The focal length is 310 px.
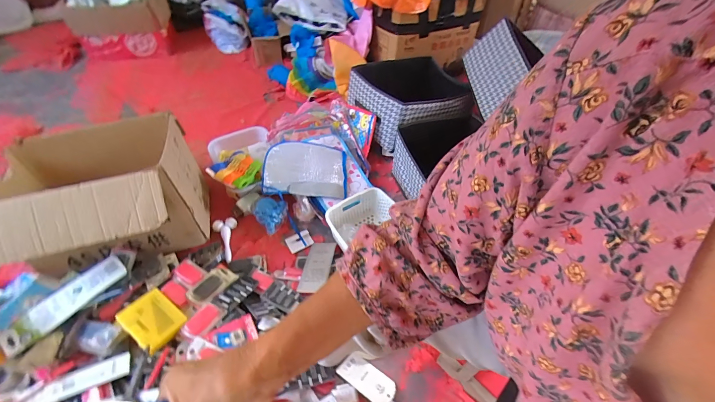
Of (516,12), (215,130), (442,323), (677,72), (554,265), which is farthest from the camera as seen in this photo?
(516,12)

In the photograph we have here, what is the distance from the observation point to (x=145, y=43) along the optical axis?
59.49 inches

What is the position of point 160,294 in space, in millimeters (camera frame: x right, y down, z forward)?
(-449, 212, 704)

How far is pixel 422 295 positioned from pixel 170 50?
1.863 metres

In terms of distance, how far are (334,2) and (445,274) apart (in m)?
1.758

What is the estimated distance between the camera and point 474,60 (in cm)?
113.0

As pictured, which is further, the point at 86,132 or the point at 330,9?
the point at 330,9

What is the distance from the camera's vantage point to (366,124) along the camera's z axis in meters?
1.093

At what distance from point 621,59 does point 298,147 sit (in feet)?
3.057

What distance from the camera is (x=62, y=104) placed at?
131.2cm

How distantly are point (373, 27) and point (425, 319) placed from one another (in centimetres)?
129.1

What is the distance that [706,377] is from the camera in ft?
0.454

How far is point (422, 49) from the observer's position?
133.1 centimetres

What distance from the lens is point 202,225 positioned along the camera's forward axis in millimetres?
845

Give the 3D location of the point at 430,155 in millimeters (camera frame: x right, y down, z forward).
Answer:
(240, -151, 1019)

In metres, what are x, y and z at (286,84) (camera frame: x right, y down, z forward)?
(-0.313, -0.518, 1.370)

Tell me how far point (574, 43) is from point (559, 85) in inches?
0.87

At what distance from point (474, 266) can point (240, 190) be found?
812mm

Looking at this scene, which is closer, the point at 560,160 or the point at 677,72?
the point at 677,72

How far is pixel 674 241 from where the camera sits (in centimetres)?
13.8

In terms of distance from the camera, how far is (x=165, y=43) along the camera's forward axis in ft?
5.135

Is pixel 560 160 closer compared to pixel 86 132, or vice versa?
pixel 560 160

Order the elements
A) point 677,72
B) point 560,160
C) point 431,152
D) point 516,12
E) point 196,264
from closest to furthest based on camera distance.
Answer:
point 677,72 → point 560,160 → point 196,264 → point 431,152 → point 516,12
